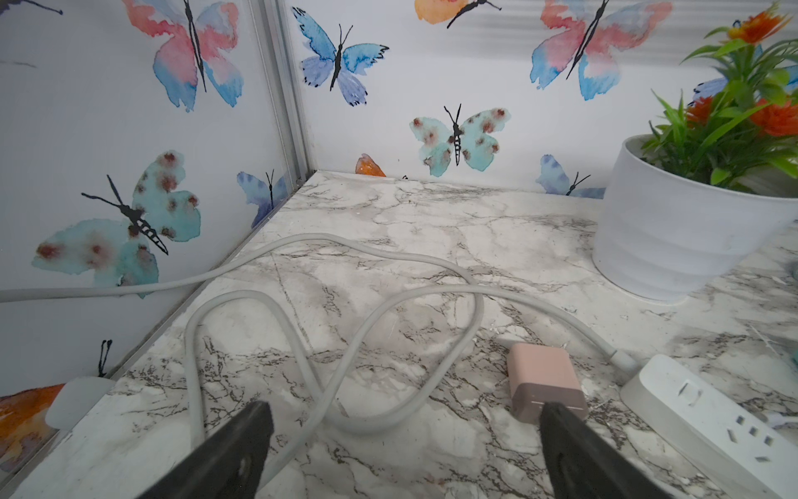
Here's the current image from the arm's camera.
[INFO] the pink adapter at (546, 384) forward distance from tips along the tool axis (centimetres): 6.8
[INFO] the pink adapter at (546, 384) side relative to gripper (left/right): right
